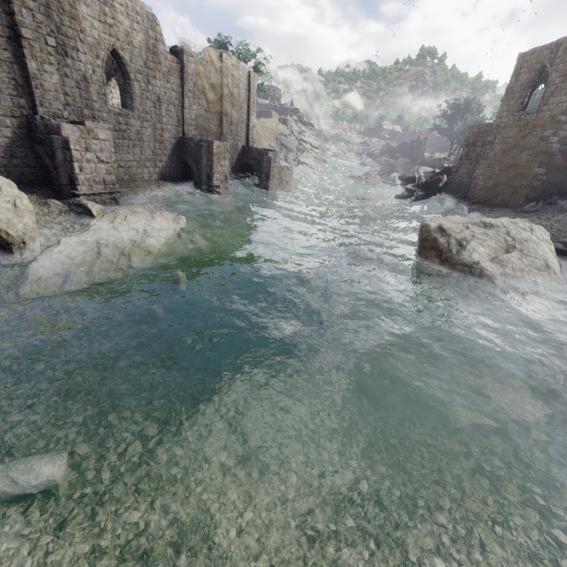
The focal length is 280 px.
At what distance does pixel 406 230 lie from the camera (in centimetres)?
2217

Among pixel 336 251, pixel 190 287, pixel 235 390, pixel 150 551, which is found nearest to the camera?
pixel 150 551

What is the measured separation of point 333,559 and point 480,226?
12853mm

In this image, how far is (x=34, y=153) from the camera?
13.6 metres

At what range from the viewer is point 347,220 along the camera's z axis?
24.1 m

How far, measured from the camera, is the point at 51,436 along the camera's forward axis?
5.31 meters

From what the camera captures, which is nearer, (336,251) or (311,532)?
(311,532)

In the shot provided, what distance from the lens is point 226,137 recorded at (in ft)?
85.7

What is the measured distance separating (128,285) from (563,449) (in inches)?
496

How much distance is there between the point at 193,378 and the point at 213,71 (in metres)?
25.3

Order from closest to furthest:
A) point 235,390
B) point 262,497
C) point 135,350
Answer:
point 262,497, point 235,390, point 135,350

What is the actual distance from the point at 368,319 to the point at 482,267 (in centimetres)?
472

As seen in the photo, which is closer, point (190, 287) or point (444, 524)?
point (444, 524)

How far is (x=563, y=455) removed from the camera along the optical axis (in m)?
6.13

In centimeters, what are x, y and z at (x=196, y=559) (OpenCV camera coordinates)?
(-128, 403, 414)

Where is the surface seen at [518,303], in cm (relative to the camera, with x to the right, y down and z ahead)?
(935, 79, 1127)

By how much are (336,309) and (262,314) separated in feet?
9.95

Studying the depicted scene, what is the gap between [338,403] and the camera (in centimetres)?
711

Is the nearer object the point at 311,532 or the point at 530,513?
the point at 311,532

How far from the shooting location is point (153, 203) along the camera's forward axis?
663 inches

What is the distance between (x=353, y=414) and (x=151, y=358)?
530cm

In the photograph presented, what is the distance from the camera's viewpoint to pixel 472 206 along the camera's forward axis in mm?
23766

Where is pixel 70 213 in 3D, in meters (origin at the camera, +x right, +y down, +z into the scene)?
(-9.58, -3.13, 12.74)
